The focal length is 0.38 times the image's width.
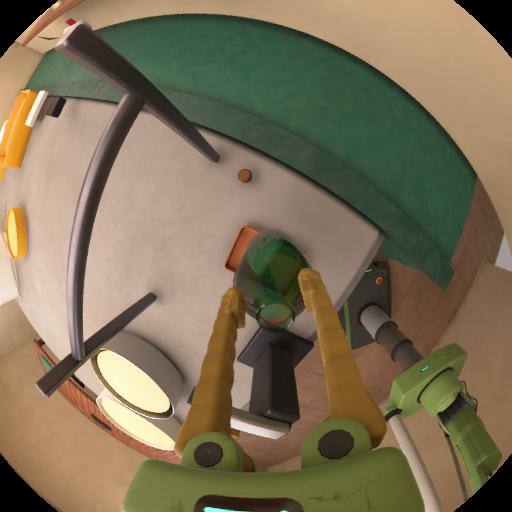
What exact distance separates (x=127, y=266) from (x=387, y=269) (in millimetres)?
1512

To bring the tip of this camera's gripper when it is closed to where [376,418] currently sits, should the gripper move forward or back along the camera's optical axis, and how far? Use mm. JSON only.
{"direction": "back", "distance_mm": 137}

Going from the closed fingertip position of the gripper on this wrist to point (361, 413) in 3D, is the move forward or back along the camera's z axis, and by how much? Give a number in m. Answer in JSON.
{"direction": "back", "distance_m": 0.133}

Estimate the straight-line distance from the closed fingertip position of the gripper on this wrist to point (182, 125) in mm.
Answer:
266

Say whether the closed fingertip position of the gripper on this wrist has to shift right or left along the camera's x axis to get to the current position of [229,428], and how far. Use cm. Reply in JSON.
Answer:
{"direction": "left", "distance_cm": 2.4}

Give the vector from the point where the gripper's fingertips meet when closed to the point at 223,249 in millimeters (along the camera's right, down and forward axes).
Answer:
(-99, -49, 334)

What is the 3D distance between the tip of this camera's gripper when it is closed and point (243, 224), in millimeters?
339

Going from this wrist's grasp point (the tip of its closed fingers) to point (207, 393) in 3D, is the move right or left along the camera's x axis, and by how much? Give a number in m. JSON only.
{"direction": "left", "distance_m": 0.033}

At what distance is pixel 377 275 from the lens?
43.69 inches

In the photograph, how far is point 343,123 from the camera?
1.422 feet

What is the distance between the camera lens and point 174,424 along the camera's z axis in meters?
0.673

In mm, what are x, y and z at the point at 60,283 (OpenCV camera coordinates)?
(-941, 132, 592)

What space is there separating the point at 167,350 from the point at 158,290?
0.242 m

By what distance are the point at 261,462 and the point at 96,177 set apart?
15.096 feet

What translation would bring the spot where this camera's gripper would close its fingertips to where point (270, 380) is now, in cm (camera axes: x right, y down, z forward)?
(1.8, 24.8, 20.6)

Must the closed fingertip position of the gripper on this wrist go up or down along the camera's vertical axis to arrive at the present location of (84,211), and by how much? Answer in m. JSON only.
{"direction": "up", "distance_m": 0.082}

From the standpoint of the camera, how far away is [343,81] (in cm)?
39.5

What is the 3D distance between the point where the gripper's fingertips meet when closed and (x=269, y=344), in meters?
0.408

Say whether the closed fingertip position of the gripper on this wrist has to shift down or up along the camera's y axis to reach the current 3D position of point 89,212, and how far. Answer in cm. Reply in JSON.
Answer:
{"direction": "up", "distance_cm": 8.1}

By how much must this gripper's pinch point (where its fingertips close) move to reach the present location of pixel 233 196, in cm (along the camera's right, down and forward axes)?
(-7.1, -18.2, 30.4)
